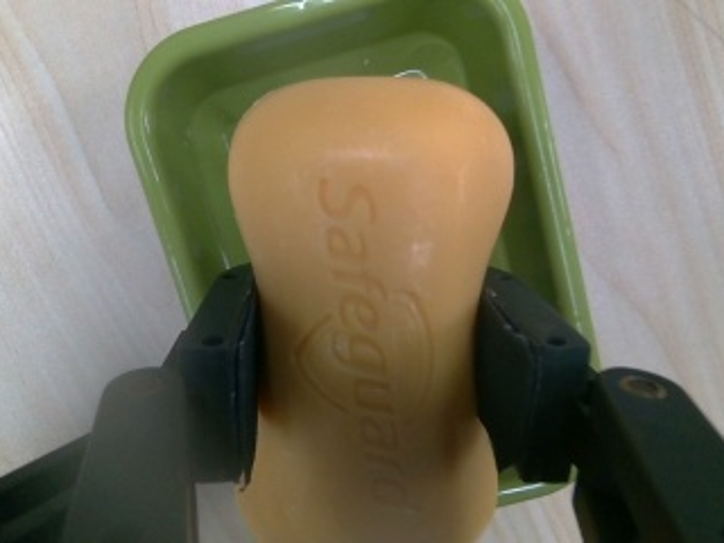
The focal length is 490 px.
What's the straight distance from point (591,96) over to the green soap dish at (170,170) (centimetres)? Approximately 12.1 cm.
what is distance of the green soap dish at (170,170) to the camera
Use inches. Looks like 4.3 in.
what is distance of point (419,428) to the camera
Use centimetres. Looks like 7.5 cm.
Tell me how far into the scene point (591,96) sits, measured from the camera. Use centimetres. Maybe 14.9 cm.
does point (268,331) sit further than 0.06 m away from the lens Yes.
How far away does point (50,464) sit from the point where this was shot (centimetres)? It's about 5.8 cm away.
